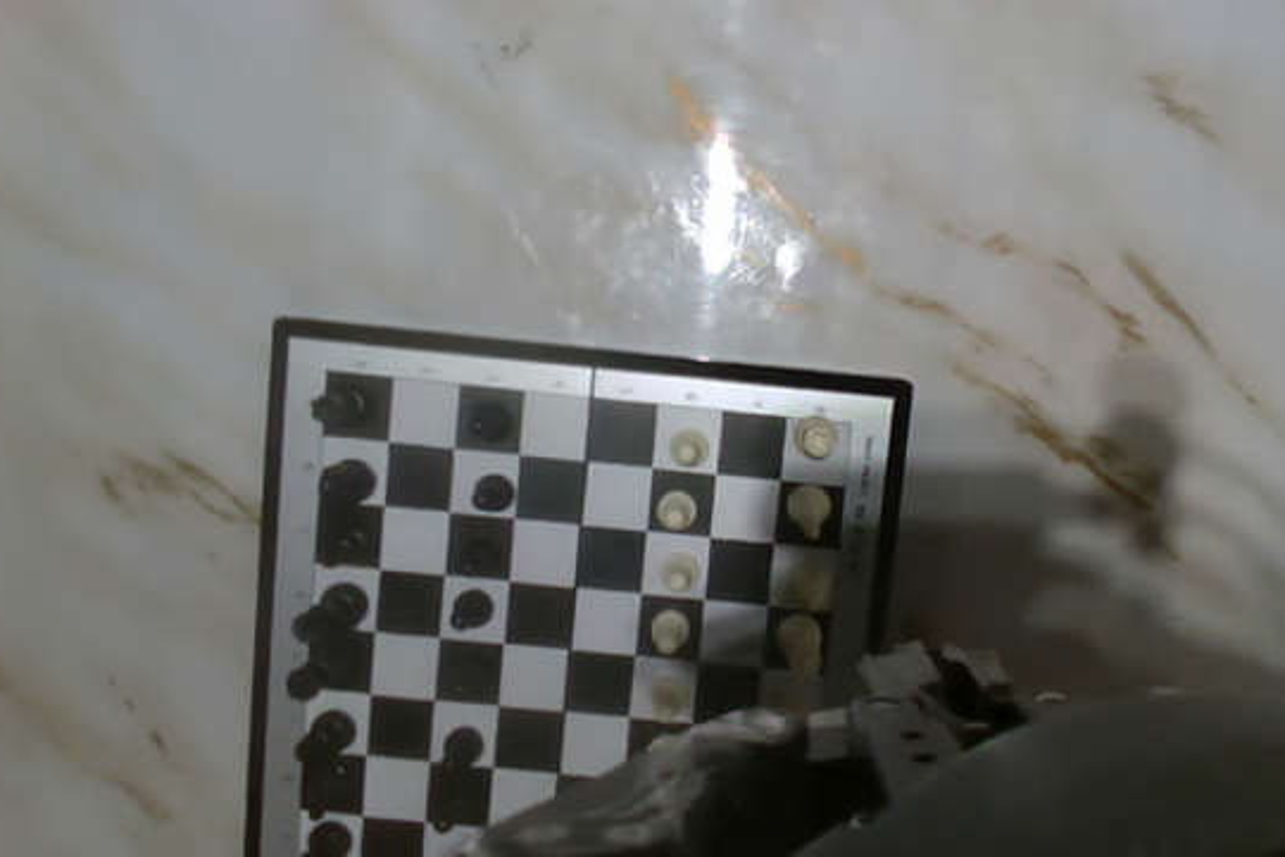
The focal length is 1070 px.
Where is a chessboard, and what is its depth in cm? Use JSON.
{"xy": [577, 527], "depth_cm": 37.4}
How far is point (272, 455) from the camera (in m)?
0.373
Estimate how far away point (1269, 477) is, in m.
0.386
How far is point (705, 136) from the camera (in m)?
0.376
